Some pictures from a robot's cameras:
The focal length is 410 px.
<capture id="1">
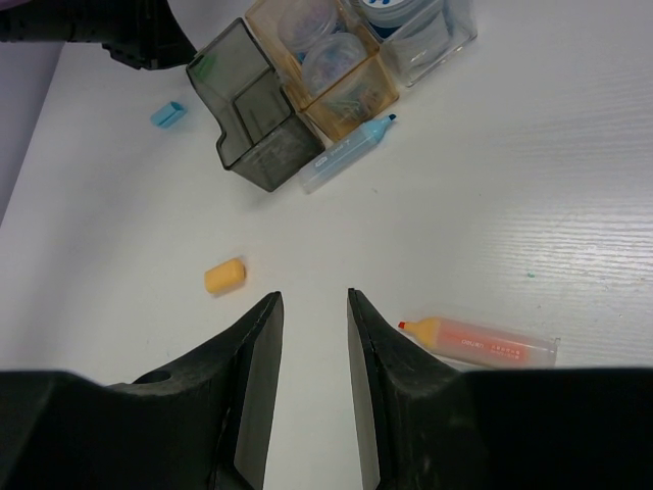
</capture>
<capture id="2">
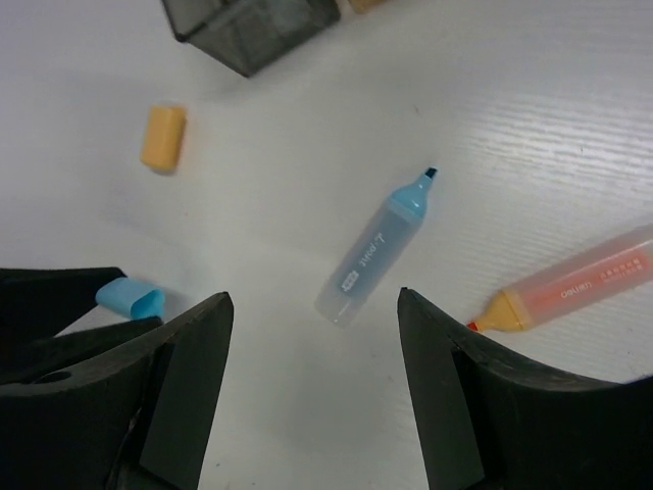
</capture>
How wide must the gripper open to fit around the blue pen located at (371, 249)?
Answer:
27 mm
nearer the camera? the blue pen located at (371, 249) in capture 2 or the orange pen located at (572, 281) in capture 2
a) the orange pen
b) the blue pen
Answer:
a)
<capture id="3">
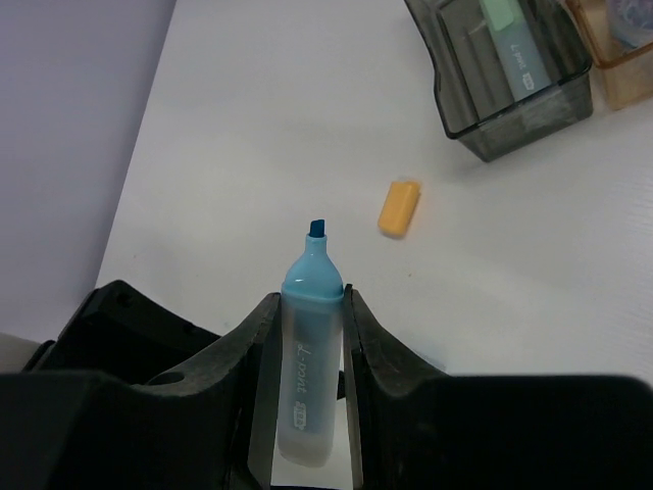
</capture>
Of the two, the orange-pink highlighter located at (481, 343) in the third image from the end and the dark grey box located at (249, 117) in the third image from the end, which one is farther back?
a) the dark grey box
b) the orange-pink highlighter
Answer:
a)
